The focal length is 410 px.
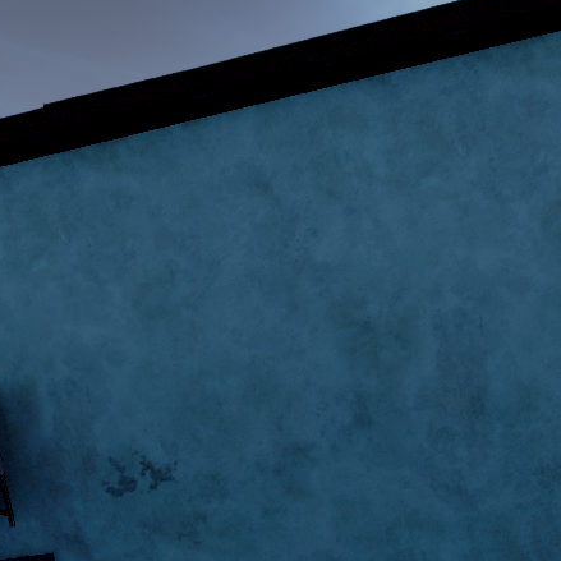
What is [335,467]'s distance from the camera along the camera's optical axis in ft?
8.53

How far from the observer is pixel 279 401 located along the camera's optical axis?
2584 mm

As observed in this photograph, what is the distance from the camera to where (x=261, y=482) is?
2622 mm

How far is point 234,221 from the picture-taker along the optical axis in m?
2.52

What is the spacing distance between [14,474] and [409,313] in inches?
111

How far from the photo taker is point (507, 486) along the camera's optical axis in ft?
8.43

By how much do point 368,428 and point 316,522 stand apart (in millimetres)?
693

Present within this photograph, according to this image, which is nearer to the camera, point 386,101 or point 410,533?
point 386,101

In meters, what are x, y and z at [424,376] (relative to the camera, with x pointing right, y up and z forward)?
(0.86, -0.58, 2.54)

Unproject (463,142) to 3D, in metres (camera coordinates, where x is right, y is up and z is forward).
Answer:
(1.05, 0.81, 2.45)

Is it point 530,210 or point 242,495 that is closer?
point 530,210

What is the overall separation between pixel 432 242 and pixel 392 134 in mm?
677

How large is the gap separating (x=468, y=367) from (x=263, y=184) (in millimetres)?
1648

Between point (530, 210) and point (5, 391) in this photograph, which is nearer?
point (530, 210)

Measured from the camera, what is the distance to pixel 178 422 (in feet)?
8.58

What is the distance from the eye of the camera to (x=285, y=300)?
2542 millimetres

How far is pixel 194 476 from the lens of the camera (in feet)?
8.65

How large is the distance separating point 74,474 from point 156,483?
1.85 feet

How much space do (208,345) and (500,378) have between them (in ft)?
5.79

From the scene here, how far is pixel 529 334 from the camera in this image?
251 centimetres

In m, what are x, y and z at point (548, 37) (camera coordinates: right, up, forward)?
(1.50, 1.37, 2.39)
